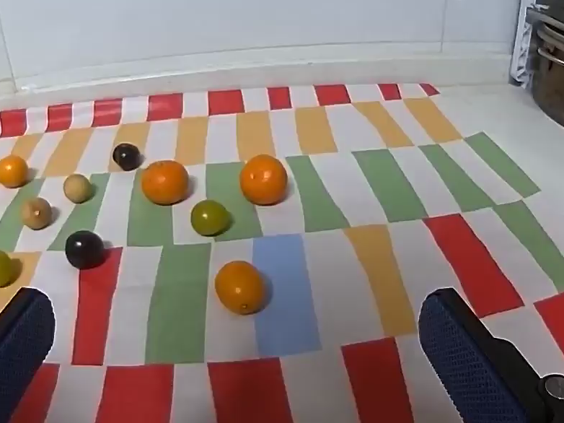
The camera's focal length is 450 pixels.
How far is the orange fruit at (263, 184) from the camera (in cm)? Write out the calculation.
True size: about 4.1 cm
Opposite edges: (263, 154), (263, 204)
Size in pixels = 204 - 154 = 50 px
Distance from the camera = focal length * true size / size in pixels = 450 * 4.1 / 50 = 36.9 cm
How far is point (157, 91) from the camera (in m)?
0.550
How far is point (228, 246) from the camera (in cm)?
33.5
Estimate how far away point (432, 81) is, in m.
0.573
